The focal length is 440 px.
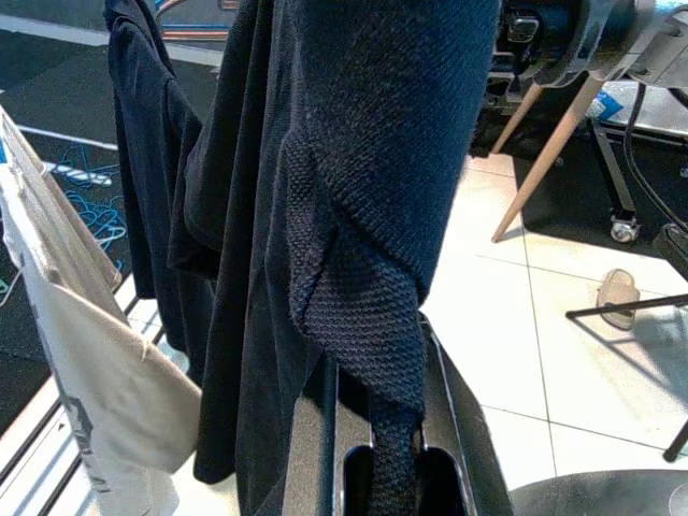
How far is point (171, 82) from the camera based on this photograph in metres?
0.428

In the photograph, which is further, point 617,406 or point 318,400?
point 617,406

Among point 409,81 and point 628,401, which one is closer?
point 409,81

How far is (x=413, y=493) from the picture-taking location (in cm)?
6.6

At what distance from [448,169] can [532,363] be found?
119.8 cm

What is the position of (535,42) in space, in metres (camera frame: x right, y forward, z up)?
(0.097, 0.222, 0.110)

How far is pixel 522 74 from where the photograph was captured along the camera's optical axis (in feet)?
0.762

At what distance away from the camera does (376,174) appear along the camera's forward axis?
0.217 ft

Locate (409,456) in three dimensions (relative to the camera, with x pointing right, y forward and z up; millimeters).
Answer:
(10, 66, -30)

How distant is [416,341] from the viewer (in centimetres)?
6.8

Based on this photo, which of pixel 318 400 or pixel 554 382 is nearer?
pixel 318 400

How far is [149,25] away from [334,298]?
19.57 inches

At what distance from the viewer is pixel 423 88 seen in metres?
0.065

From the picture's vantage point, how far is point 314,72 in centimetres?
7.0

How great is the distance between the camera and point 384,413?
0.068 meters

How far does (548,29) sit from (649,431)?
3.732ft

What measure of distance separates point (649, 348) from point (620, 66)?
4.034 ft

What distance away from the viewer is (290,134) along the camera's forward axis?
0.076 m

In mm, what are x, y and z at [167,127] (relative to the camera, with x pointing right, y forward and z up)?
(-180, 439, 131)

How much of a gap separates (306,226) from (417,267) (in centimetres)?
1.9
